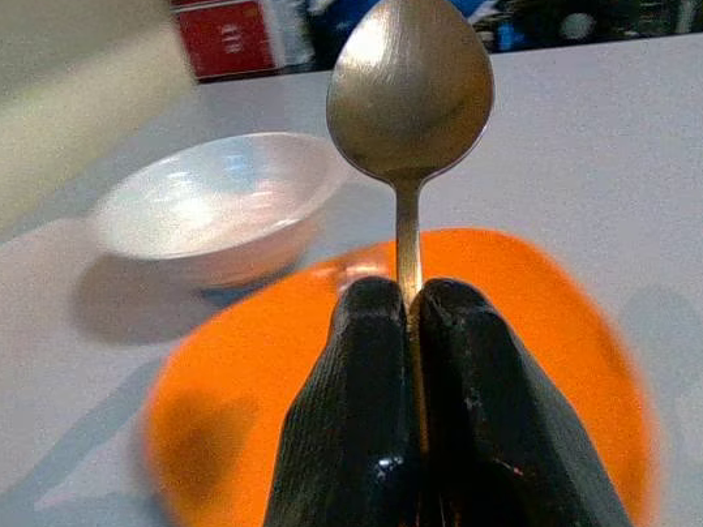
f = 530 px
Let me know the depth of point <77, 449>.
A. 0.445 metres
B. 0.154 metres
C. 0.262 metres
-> C
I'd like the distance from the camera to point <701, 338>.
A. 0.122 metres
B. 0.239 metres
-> B
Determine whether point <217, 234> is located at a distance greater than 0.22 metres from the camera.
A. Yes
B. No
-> A
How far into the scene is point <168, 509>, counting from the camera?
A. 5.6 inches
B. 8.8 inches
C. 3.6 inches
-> B
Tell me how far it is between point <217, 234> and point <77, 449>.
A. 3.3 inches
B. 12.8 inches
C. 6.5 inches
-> C
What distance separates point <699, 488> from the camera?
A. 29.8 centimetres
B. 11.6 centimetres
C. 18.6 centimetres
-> C
